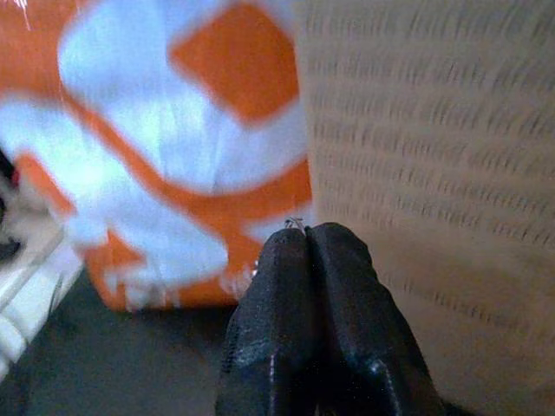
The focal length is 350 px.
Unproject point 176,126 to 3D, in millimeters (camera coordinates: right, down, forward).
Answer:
(-54, -42, 188)

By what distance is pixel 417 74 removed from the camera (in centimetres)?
10.5

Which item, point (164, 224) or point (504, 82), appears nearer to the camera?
point (504, 82)

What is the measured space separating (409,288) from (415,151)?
8.2 centimetres

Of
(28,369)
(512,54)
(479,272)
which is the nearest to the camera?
(512,54)

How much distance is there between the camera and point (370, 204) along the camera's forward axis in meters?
0.151

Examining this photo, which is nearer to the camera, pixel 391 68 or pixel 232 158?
pixel 391 68

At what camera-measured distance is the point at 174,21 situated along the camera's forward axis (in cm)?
15.5

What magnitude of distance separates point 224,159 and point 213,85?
4.3 centimetres

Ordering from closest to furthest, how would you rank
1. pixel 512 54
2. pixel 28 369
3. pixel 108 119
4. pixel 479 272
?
pixel 512 54 → pixel 479 272 → pixel 108 119 → pixel 28 369

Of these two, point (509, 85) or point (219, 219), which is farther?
point (219, 219)

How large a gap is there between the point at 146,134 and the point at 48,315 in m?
0.277

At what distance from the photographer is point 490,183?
11.5cm

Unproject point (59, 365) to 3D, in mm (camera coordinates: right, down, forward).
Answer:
(-198, 146, 316)

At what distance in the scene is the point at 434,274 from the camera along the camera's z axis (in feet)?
0.519

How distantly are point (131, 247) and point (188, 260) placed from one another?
0.149 feet

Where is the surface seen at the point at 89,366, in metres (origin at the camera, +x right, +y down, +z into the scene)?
(-0.167, 0.144, 0.311)

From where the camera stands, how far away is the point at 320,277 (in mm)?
73

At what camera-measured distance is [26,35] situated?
0.174 meters

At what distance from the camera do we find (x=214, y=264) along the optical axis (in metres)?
0.269

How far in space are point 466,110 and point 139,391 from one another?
309mm

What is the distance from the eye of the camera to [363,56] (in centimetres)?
11.0

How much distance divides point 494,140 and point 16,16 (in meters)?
0.213
